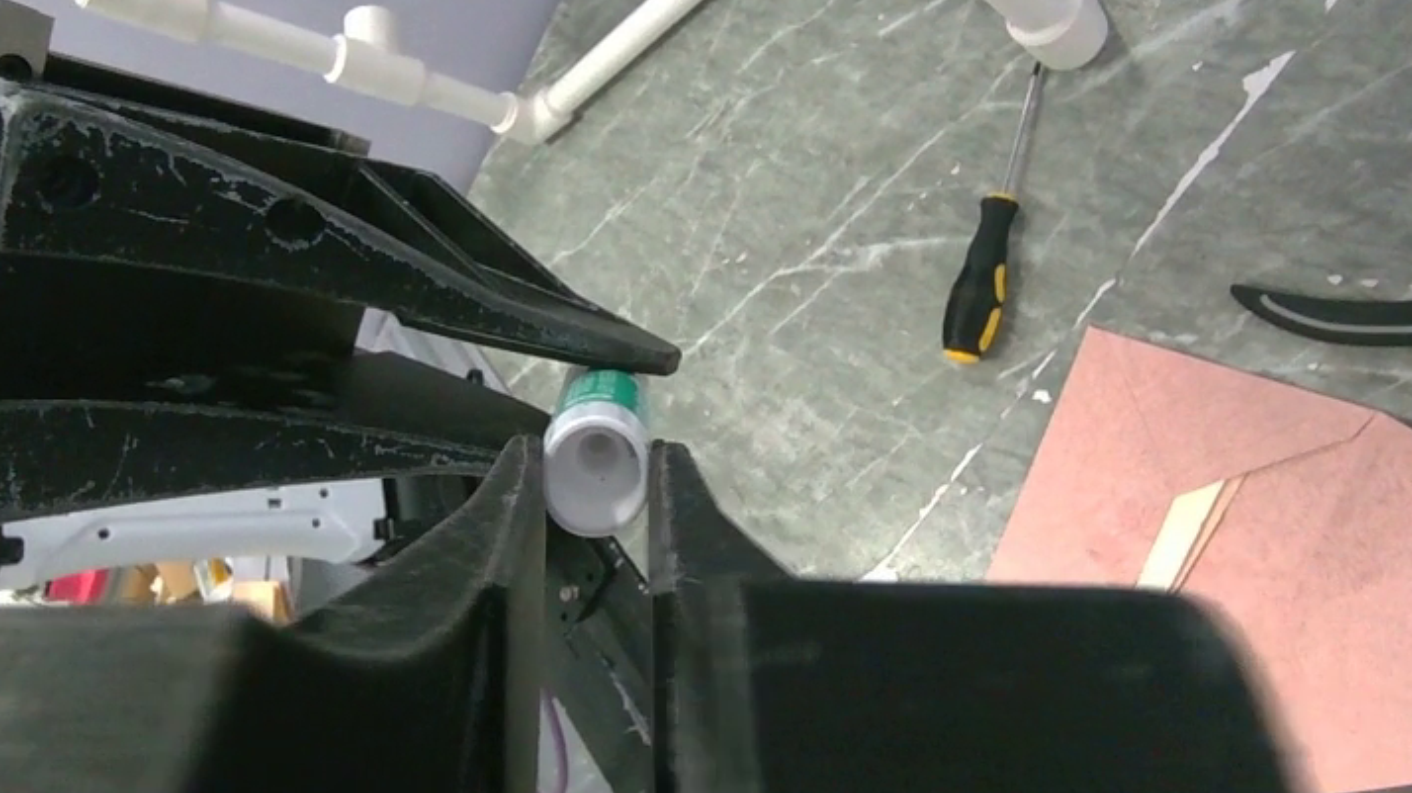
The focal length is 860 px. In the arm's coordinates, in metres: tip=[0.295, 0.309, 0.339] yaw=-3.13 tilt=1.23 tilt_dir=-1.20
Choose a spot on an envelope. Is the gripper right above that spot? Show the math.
Envelope: pixel (1233, 532)
Going straight down, the gripper lands at: (1158, 500)
Gap right in the image ~ 0.025 m
Gap up in the image ~ -0.013 m
Image right, in the arm's axes = (cos(yaw), sin(yaw)) = (cos(-3.13), sin(-3.13)) = (-1.000, -0.012)
Image up, in the arm's axes = (-sin(yaw), cos(yaw)) = (0.012, -1.000)
Move = gap right * image right + gap up * image up = 0.025 * (-1.000, -0.012) + (-0.013) * (0.012, -1.000) = (-0.025, 0.013) m
Goal = tip + move = (0.295, 0.309) + (-0.025, 0.013) = (0.270, 0.322) m
Distance to move = sqrt((-0.025)**2 + 0.013**2) = 0.028 m
Lined up (within 0.02 m)? 0.028 >= 0.02, so no
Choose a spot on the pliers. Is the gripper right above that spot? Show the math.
Pliers: pixel (1373, 315)
Going straight down, the gripper lands at: (1158, 500)
Gap right in the image ~ 0.082 m
Gap up in the image ~ 0.067 m
Image right, in the arm's axes = (cos(yaw), sin(yaw)) = (cos(-3.13), sin(-3.13)) = (-1.000, -0.012)
Image up, in the arm's axes = (-sin(yaw), cos(yaw)) = (0.012, -1.000)
Move = gap right * image right + gap up * image up = 0.082 * (-1.000, -0.012) + 0.067 * (0.012, -1.000) = (-0.081, -0.068) m
Goal = tip + move = (0.295, 0.309) + (-0.081, -0.068) = (0.214, 0.241) m
Distance to move = sqrt((-0.081)**2 + (-0.068)**2) = 0.106 m
Lined up (within 0.02 m)? 0.106 >= 0.02, so no
